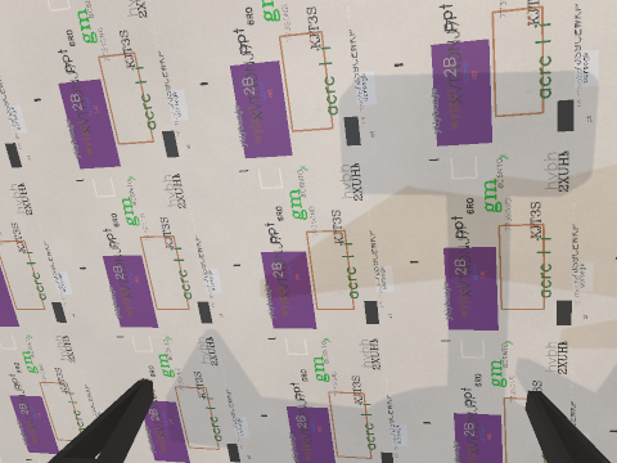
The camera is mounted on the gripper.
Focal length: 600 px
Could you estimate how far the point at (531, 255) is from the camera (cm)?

15.6

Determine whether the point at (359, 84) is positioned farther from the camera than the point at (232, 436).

no

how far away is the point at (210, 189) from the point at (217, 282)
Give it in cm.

2.9

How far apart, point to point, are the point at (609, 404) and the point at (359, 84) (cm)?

11.2

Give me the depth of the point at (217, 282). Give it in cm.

18.6

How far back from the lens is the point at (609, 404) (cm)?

16.4

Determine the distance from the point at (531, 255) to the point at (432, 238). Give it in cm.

2.6

